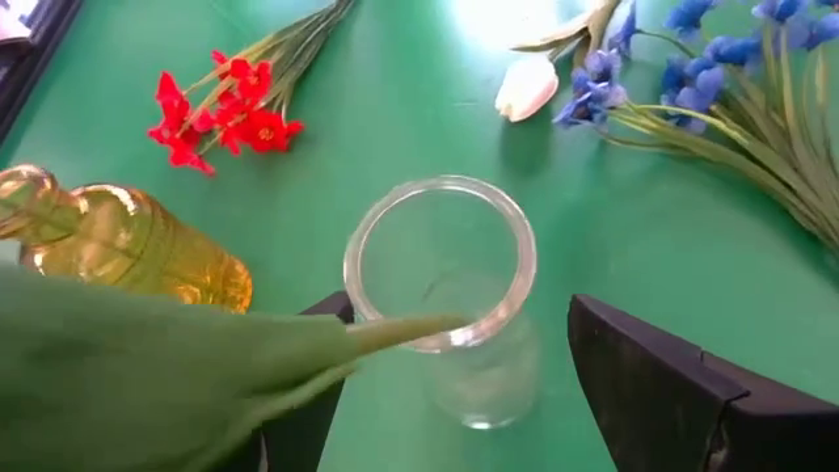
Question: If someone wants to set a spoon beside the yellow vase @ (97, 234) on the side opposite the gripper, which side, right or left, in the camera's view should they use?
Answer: left

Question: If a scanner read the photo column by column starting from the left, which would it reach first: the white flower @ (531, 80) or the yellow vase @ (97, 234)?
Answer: the yellow vase

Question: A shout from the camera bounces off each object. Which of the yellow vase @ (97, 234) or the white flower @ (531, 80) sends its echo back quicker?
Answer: the yellow vase

